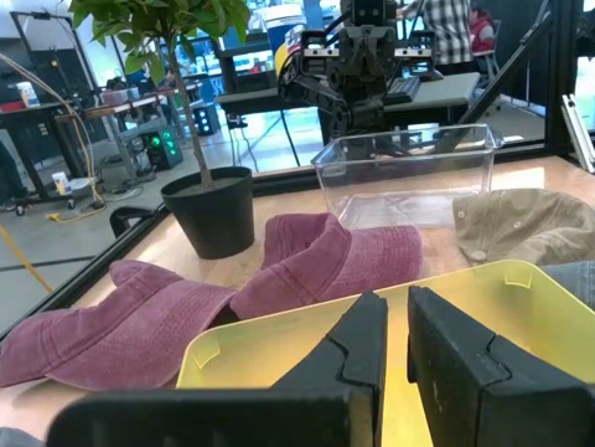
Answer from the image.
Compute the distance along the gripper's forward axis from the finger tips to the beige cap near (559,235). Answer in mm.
approx. 242 millimeters
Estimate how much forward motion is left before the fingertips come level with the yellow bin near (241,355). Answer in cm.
approx. 15.3 centimeters
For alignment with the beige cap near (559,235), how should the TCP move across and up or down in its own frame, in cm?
right: 17.4 centimeters; down: 7.4 centimeters
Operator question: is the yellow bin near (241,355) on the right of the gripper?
nope
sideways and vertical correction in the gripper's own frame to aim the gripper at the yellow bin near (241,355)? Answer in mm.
left: 97 millimeters; down: 137 millimeters
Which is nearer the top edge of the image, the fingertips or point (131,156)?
point (131,156)
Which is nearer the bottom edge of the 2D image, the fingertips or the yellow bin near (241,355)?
the yellow bin near (241,355)
